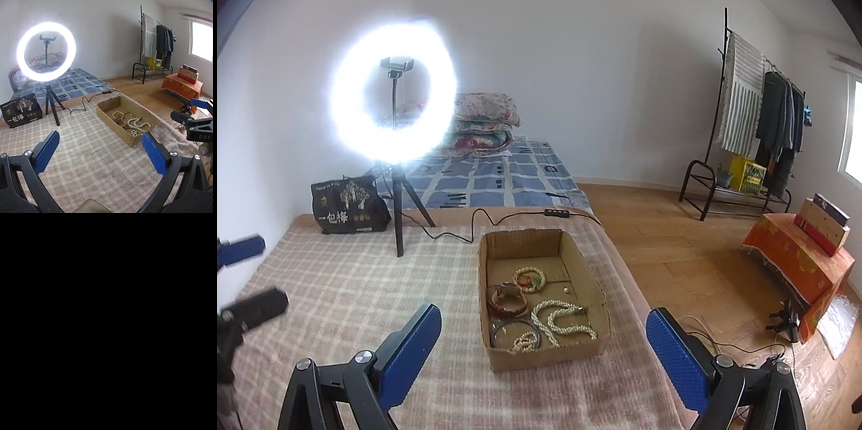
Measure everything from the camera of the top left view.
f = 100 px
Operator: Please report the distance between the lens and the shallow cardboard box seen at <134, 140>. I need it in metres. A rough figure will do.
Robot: Close to 0.34 metres.
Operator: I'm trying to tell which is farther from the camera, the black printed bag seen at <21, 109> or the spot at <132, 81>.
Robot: The spot at <132, 81>, it's more distant.
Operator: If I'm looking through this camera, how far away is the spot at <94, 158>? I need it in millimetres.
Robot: Roughly 317 millimetres from the viewpoint.
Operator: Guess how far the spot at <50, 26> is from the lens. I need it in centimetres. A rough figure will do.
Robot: It's roughly 25 centimetres from the lens.
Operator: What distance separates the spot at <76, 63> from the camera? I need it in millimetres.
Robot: Approximately 1564 millimetres.
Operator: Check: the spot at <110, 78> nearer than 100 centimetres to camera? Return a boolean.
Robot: false
